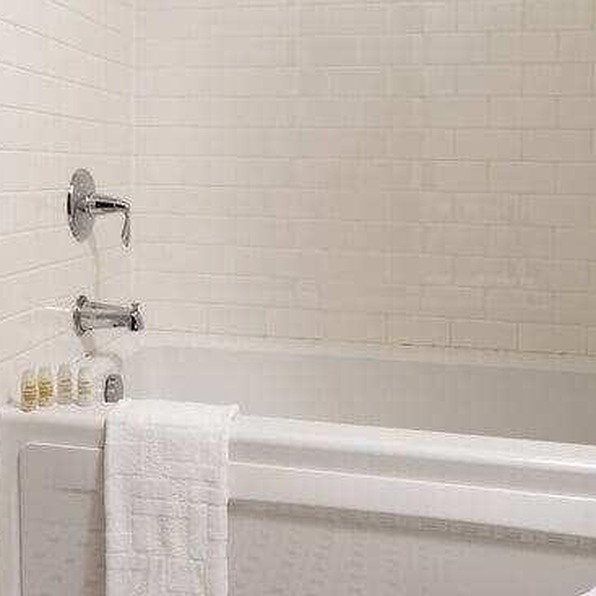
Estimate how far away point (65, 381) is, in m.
2.186
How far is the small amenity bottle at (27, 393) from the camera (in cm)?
211.3
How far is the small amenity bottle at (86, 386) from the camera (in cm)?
216.0
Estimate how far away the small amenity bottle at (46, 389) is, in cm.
214.6
